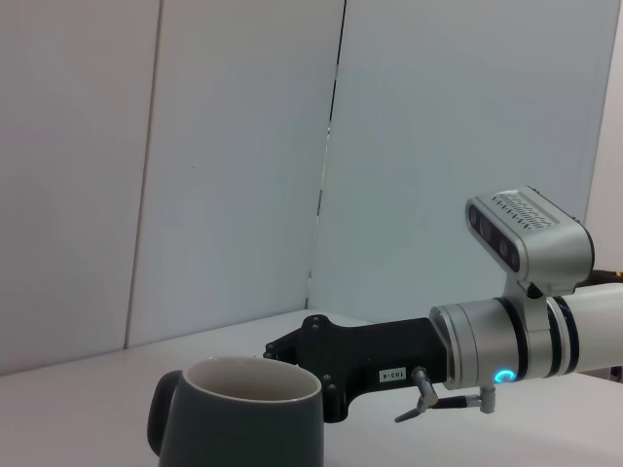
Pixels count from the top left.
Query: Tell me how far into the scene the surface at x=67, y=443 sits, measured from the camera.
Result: The camera is 16.7 inches from the surface at x=67, y=443.
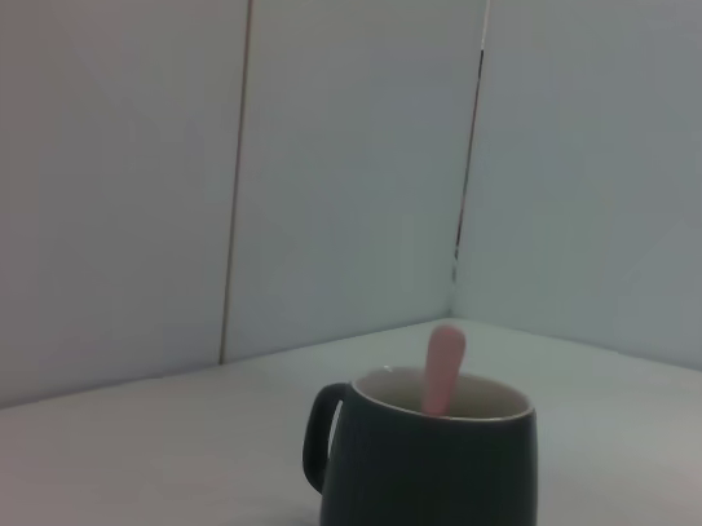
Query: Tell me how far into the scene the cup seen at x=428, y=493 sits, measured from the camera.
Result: The camera is 12.3 inches from the cup seen at x=428, y=493.
